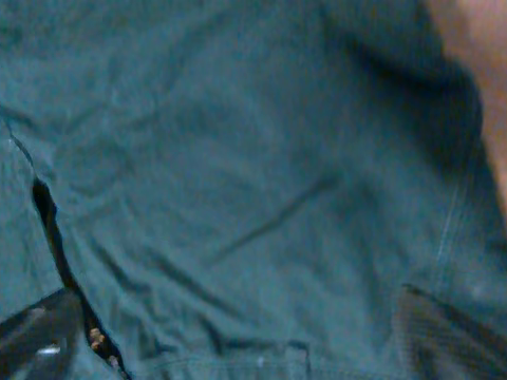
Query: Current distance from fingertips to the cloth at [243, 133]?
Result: About 111 millimetres from the cloth at [243, 133].
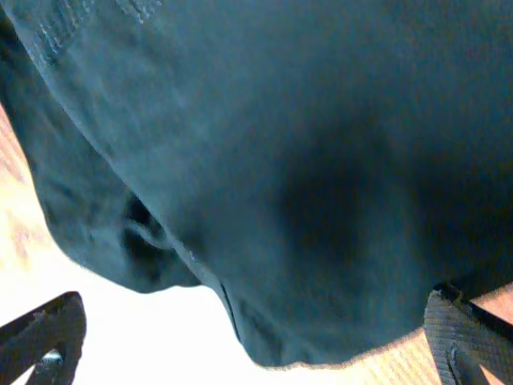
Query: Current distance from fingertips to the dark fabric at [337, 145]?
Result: About 54 millimetres from the dark fabric at [337, 145].
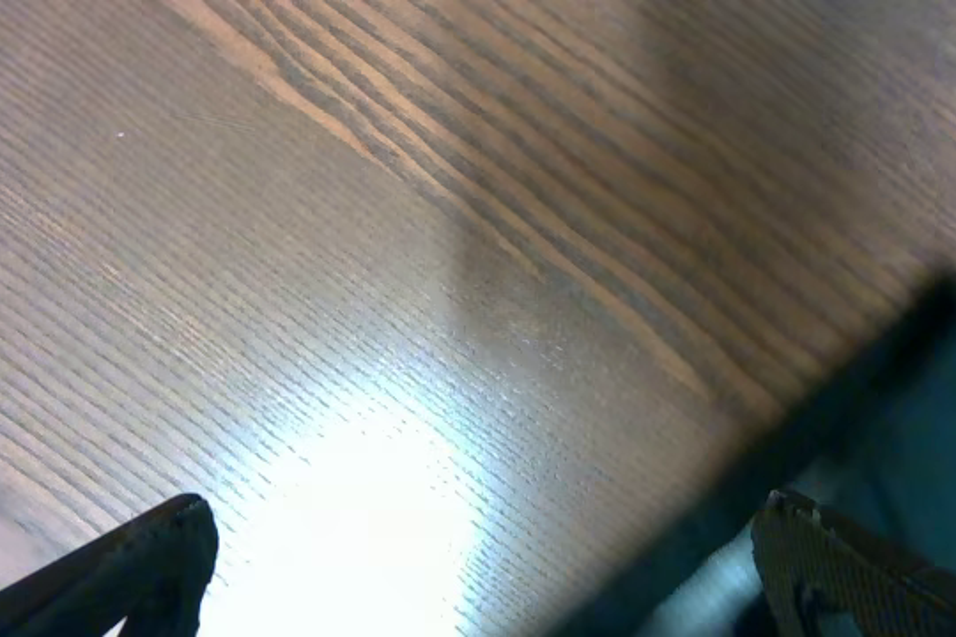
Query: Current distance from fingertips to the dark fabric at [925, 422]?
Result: About 202 millimetres from the dark fabric at [925, 422].
